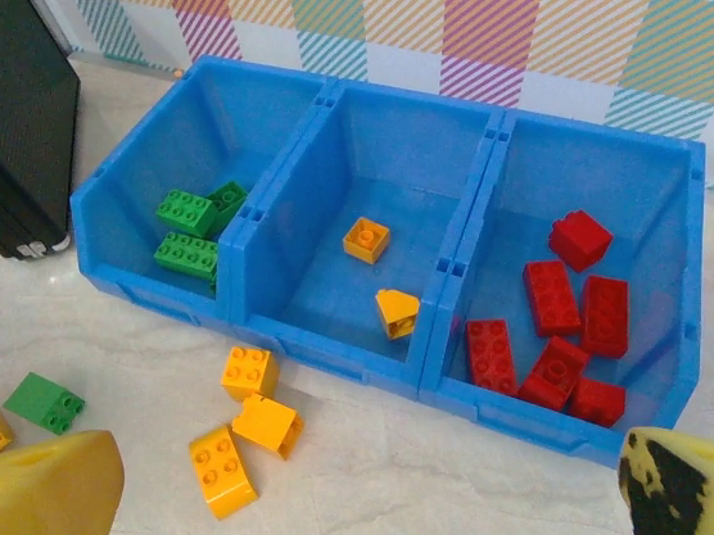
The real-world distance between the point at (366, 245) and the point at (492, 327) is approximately 14 centimetres.
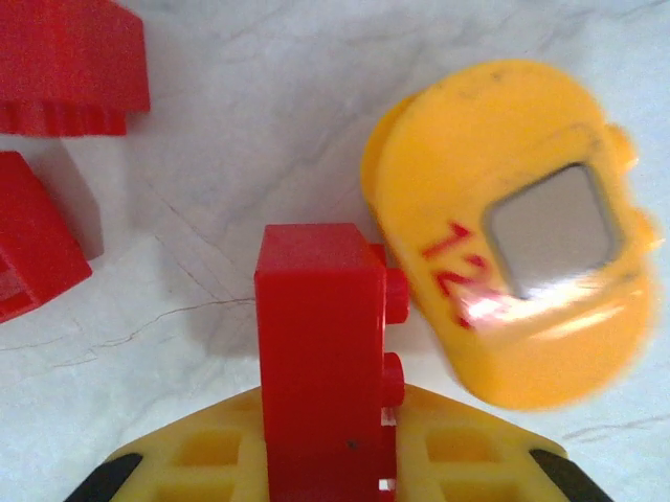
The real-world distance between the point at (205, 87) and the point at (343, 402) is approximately 7 centimetres.
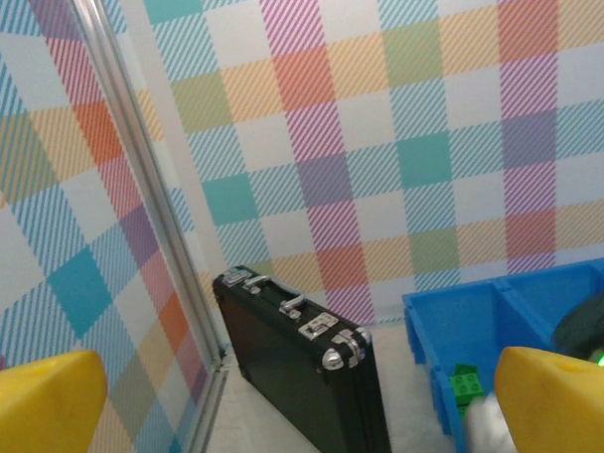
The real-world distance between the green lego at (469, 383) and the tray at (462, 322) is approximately 13 centimetres.
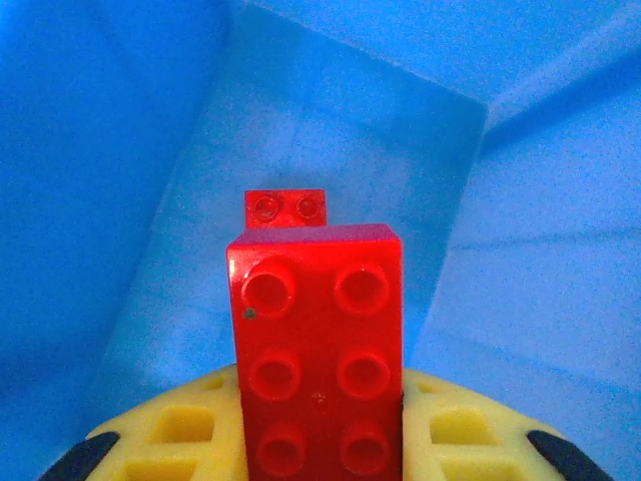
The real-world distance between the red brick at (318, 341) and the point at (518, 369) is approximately 8 centimetres.
